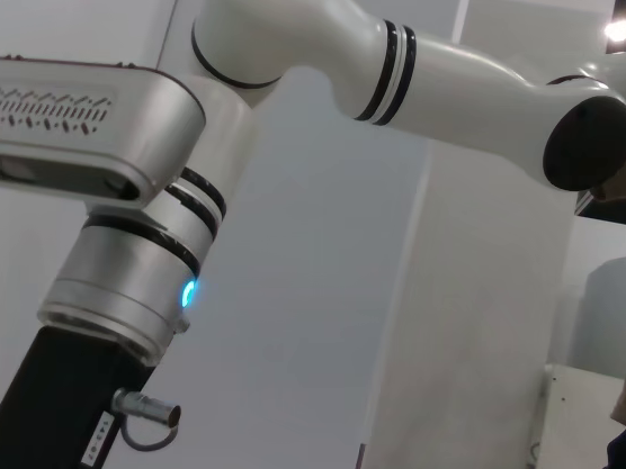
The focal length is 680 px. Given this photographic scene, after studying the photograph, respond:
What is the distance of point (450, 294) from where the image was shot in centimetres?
167.3

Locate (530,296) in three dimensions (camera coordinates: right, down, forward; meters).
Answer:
(0.526, 0.150, 1.672)

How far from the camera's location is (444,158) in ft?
5.721

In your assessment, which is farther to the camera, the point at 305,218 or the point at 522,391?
the point at 522,391

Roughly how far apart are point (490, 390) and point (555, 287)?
29.7 cm

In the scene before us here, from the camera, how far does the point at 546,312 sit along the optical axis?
1.665 meters

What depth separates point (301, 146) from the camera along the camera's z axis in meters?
0.880

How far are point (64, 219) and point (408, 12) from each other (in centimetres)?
50.4

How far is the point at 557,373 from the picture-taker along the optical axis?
1.618 meters

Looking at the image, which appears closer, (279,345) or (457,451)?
(279,345)

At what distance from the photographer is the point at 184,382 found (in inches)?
33.09

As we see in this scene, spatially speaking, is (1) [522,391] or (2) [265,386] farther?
(1) [522,391]

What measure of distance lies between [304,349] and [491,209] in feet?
3.314

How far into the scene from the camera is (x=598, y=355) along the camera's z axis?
9.606 ft

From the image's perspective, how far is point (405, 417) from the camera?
1.627m

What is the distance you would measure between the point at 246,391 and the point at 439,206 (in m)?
1.004

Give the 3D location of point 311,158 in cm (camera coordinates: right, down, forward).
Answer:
(-0.2, -9.8, 87.7)

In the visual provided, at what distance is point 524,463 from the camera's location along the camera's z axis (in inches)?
63.50

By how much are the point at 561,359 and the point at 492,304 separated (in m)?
1.729

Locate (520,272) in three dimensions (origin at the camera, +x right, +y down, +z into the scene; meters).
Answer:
(0.504, 0.094, 1.682)
